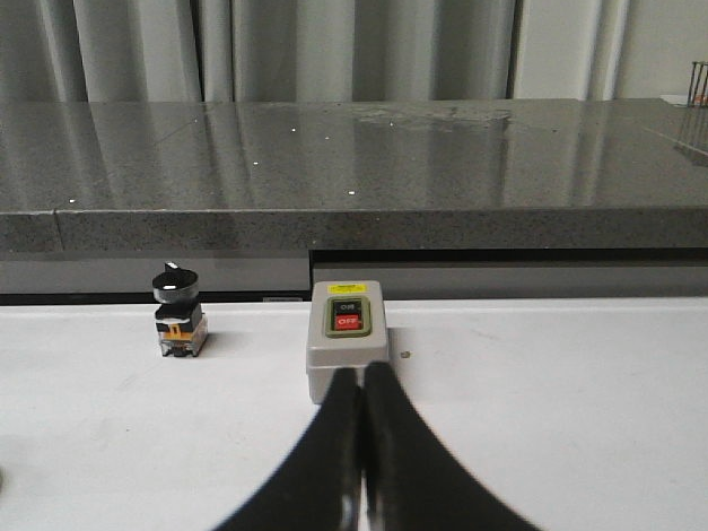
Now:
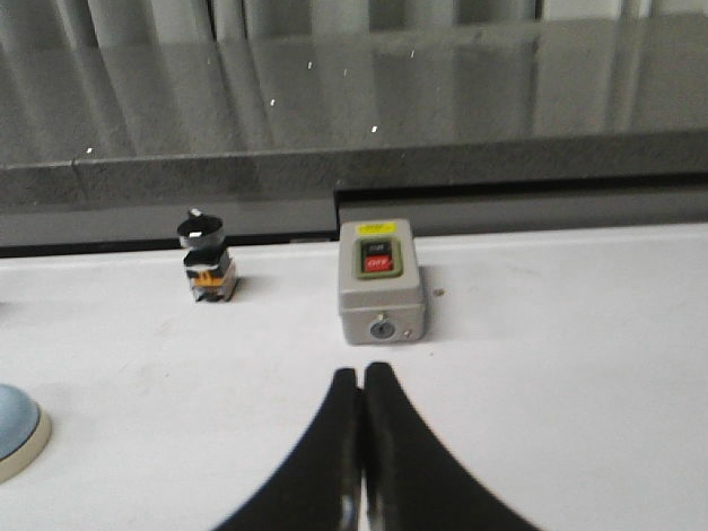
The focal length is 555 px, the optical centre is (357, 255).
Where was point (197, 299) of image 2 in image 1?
[164, 354]
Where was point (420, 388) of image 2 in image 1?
hidden
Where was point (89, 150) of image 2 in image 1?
[72, 201]
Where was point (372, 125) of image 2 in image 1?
[349, 190]
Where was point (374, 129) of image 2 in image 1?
[351, 193]
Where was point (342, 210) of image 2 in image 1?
[316, 270]
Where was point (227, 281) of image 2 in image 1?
[196, 337]
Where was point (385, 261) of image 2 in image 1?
[355, 320]
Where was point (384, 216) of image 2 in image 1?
[357, 277]
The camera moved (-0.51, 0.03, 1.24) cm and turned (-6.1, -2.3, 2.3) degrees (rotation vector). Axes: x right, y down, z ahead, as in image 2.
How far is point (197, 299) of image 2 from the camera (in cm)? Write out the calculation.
In image 1: (164, 354)
Lens distortion: small
With the camera's turn undone = (164, 354) rotated by (6.1, 2.3, -2.3) degrees = (194, 300)
Disparity in x = 194 - 197 = -3 px, too small to triangulate
Depth ≈ 46.3 cm
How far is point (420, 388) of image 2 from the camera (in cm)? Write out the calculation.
In image 1: hidden, so can't triangulate
Depth ≈ 36.4 cm
